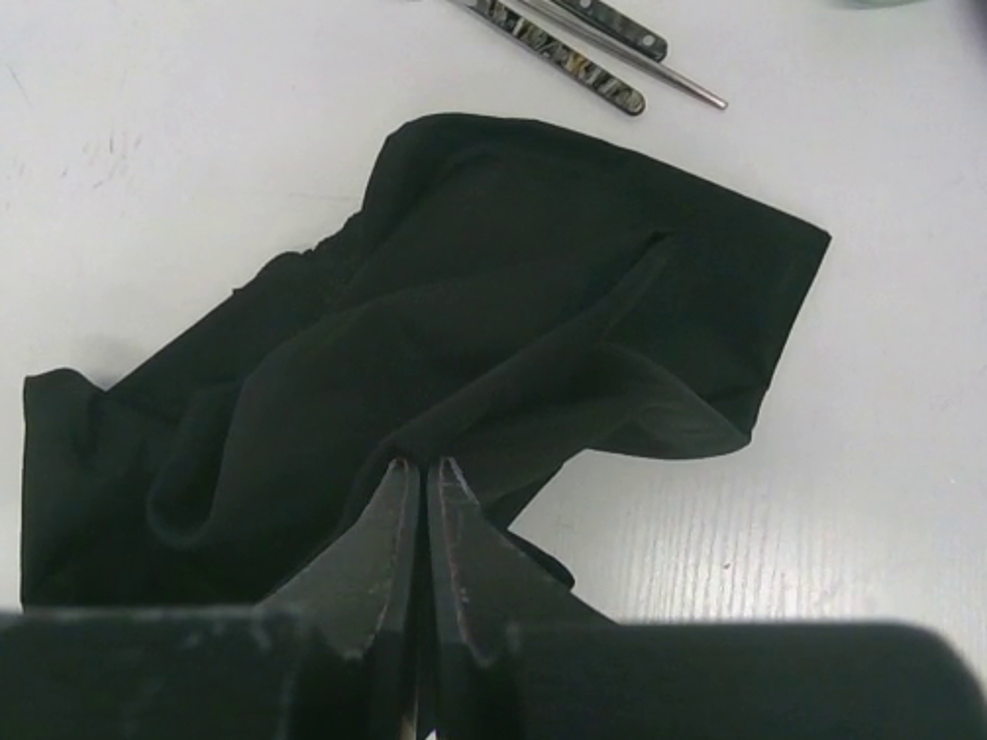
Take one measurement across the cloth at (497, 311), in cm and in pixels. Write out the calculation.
Physical span: about 42.9 cm
Edge pixels: (24, 468), (788, 215)
Span in the image = sqrt((788 - 24)^2 + (468 - 215)^2) = 805 px
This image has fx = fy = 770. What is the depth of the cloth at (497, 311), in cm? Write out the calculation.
Distance from the camera = focal length * physical span / span in the image = 770 * 42.9 / 805 = 41.0 cm
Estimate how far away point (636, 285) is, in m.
0.398
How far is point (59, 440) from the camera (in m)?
0.408
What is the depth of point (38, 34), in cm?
55.0
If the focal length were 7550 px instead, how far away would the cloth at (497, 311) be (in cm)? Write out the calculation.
Distance from the camera = focal length * physical span / span in the image = 7550 * 42.9 / 805 = 402.4 cm
